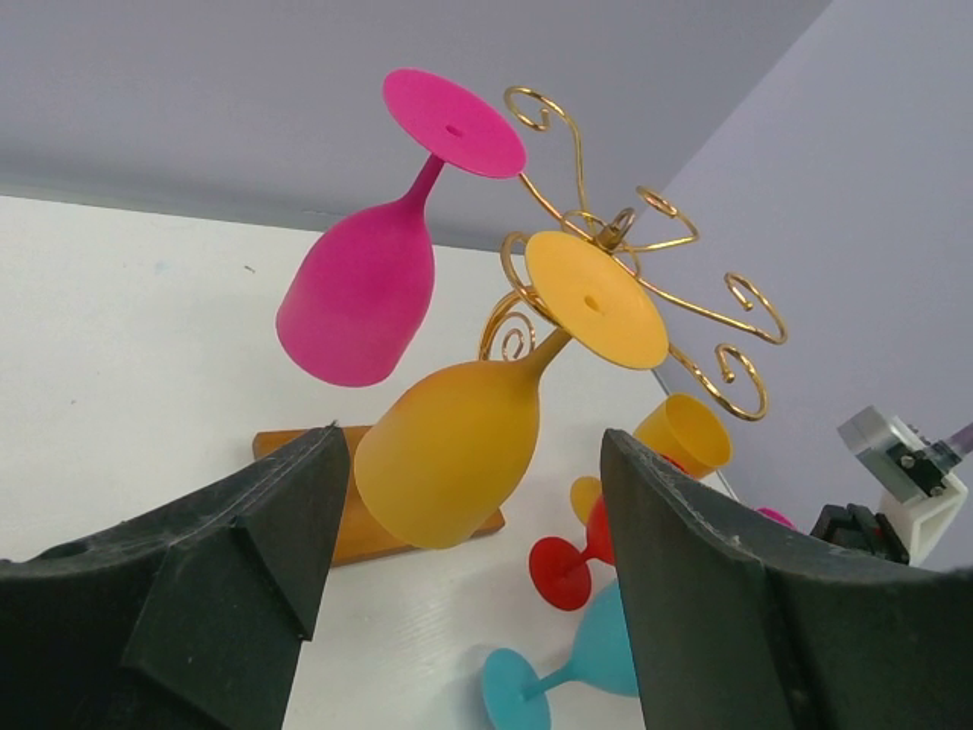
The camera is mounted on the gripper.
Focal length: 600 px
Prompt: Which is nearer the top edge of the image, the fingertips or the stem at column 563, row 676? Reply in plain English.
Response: The fingertips are closer to the top edge than the stem at column 563, row 676.

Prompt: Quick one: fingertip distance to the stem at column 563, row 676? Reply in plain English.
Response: Straight-line range from the fingertips to the stem at column 563, row 676: 39.0 cm.

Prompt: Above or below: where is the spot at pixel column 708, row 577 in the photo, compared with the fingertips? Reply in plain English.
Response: In the photo, the spot at pixel column 708, row 577 is below the fingertips.

